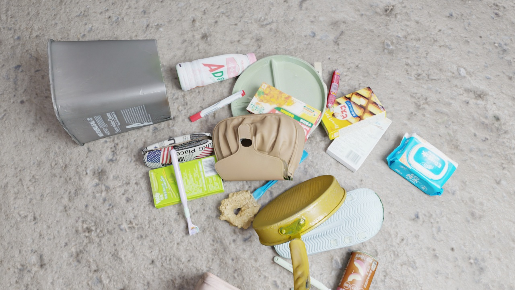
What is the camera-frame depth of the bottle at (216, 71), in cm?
91.4
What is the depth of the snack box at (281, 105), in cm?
84.7
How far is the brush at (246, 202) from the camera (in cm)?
83.3
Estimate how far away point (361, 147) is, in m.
0.87
